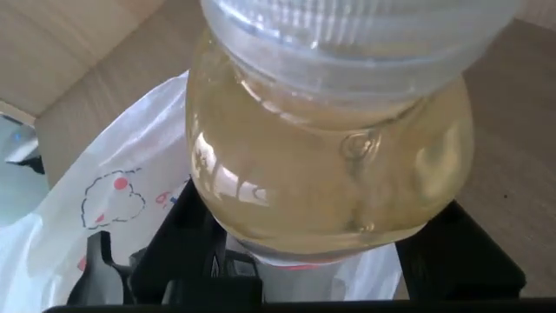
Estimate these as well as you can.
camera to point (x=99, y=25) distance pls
Approximately 0.426 m
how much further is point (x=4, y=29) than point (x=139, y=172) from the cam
Approximately 0.118 m
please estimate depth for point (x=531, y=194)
Approximately 0.194 m
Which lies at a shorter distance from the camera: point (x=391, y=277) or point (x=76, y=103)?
Point (x=391, y=277)
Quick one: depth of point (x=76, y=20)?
Approximately 0.407 m
